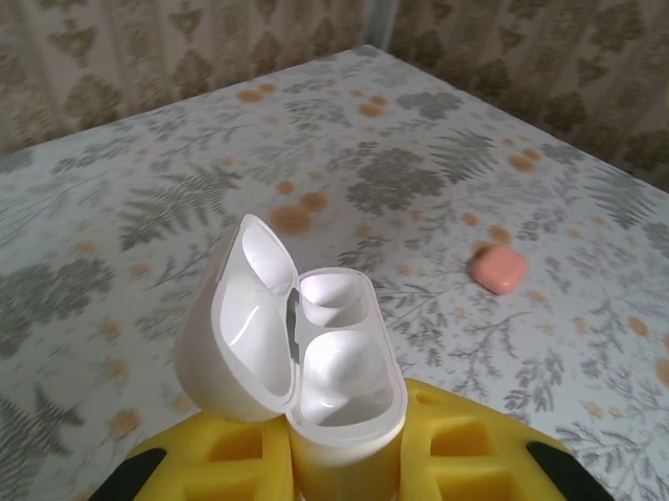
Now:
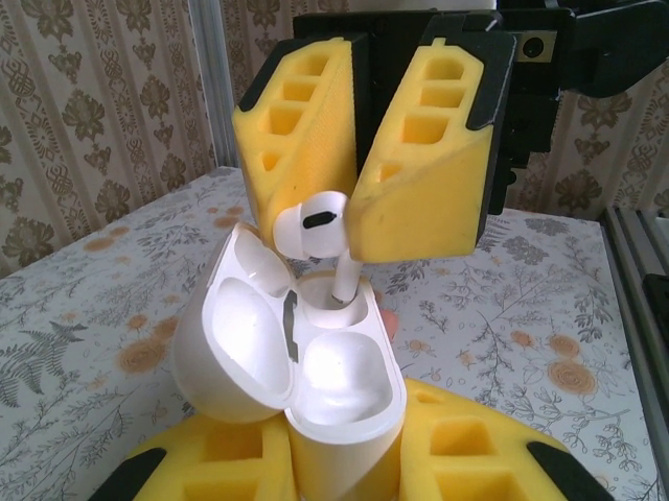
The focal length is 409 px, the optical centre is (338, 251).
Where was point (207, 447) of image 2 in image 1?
on the gripper
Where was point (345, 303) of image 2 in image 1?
moved
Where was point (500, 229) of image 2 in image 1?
[644, 209]
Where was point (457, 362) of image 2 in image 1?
[571, 326]
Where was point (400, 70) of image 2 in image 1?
out of view
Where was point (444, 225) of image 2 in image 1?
out of view
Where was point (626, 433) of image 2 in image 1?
out of view
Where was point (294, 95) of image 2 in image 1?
out of view
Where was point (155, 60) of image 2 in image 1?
out of view
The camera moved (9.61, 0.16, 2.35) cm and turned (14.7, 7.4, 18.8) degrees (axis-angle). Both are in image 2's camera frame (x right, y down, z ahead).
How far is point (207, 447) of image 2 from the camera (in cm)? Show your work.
In image 1: it moves with the camera, so can't triangulate
Depth by eye ≈ 6.5 cm
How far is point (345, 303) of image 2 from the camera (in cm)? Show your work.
In image 1: it moved, so can't triangulate
Depth by eye ≈ 9.5 cm
